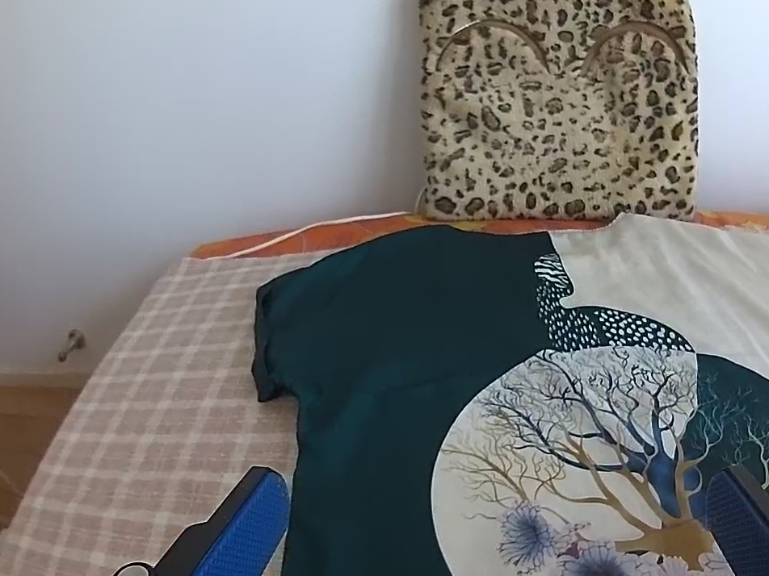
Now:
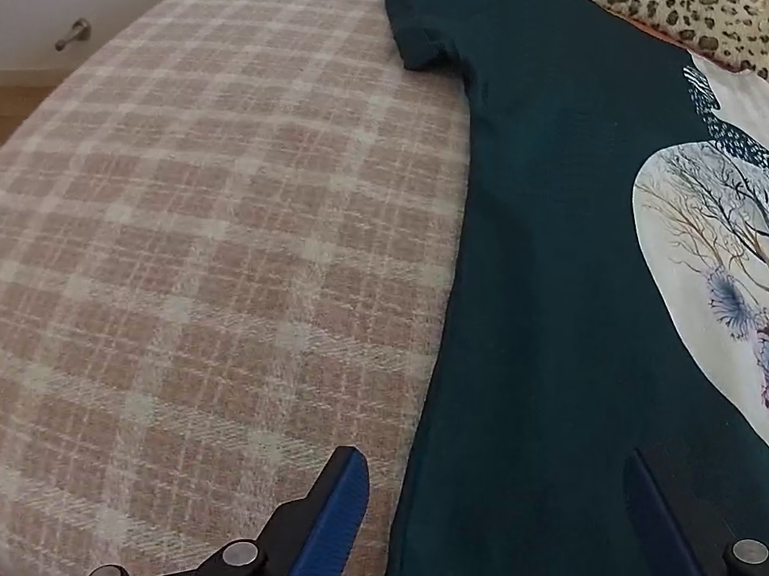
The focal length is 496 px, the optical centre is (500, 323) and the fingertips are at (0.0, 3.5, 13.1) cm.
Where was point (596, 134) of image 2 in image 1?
[411, 408]
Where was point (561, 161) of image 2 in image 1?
[371, 456]
